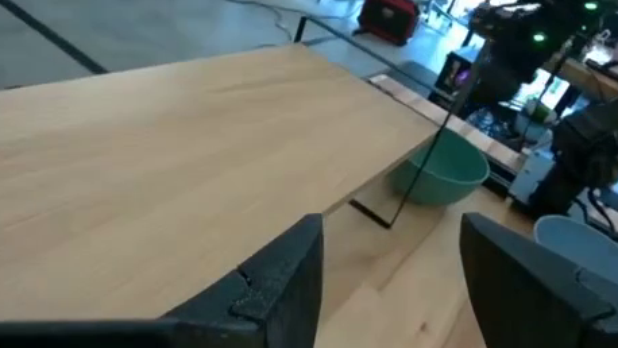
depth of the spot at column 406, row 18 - 149.2 inches
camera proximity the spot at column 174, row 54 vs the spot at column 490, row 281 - The spot at column 490, row 281
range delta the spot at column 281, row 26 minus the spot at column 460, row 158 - 113.5 inches
